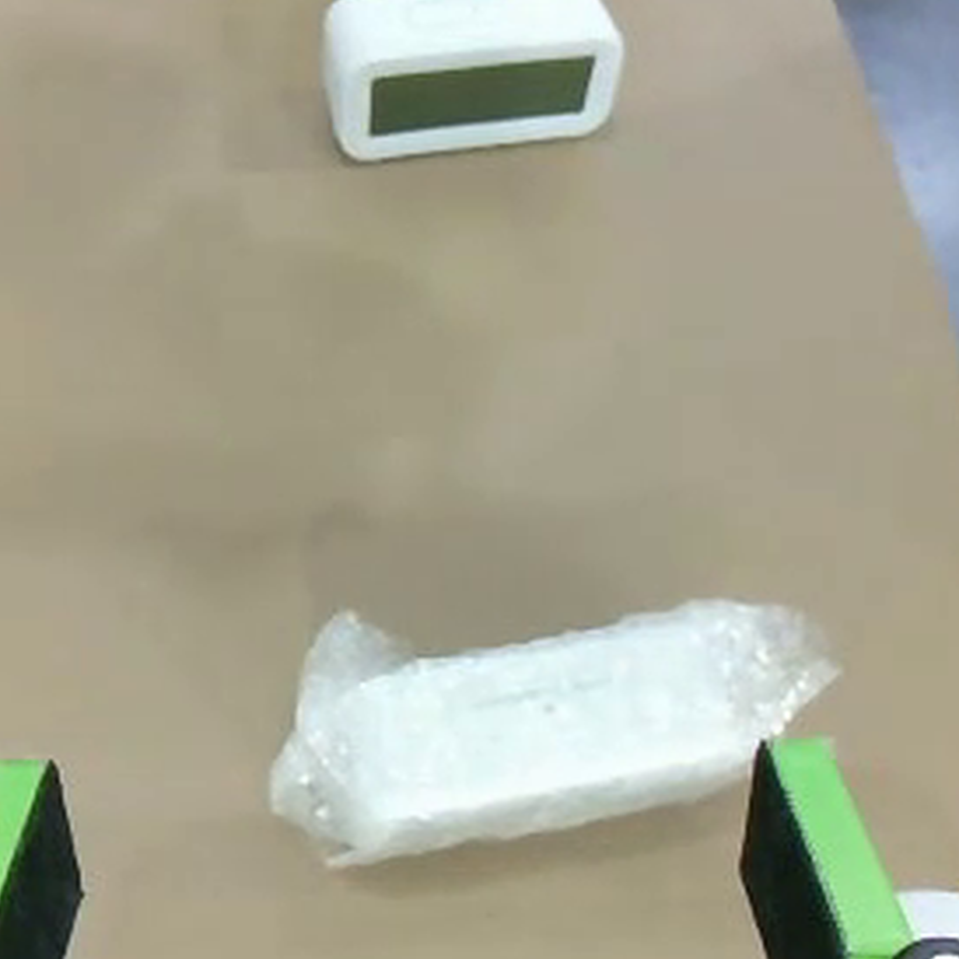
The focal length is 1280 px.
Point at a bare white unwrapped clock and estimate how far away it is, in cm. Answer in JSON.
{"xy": [474, 68], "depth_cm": 57.1}
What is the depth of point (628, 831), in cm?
46.7
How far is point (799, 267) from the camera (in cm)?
59.9
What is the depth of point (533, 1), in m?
0.58
